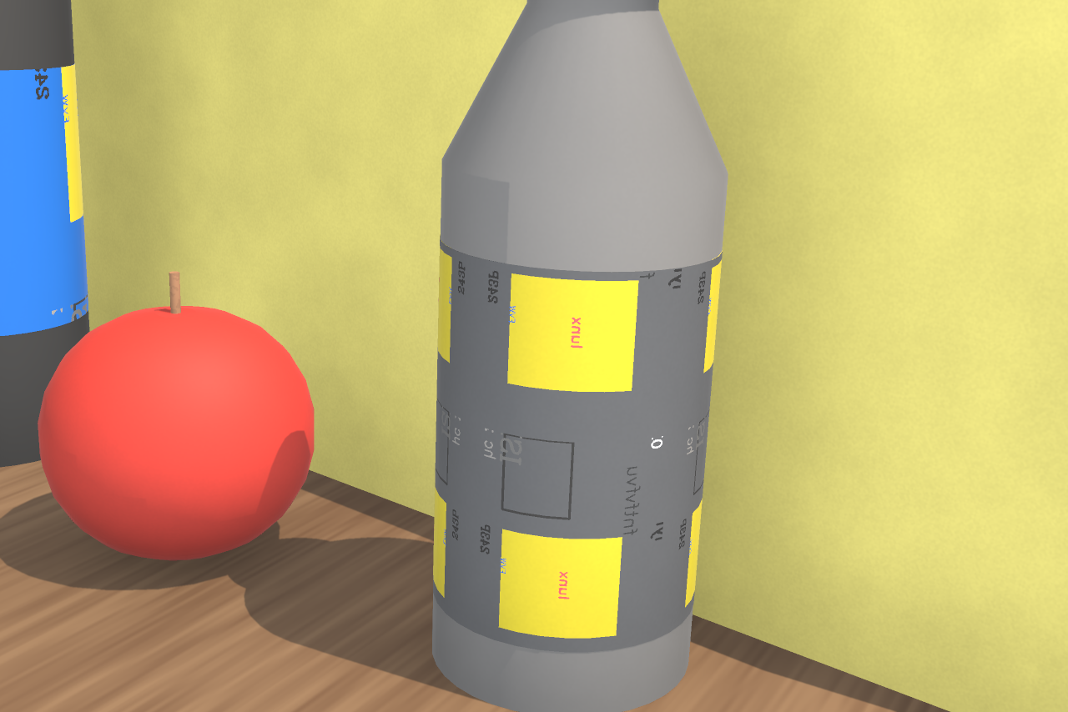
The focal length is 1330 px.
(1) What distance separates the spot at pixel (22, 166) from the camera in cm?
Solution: roughly 37.4 centimetres
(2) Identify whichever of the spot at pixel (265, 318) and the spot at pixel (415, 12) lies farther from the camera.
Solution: the spot at pixel (265, 318)
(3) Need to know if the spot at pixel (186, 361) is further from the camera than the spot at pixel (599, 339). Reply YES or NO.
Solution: YES
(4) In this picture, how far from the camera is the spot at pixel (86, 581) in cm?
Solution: roughly 32.3 centimetres
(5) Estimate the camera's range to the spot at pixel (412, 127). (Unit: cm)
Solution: roughly 34.6 centimetres
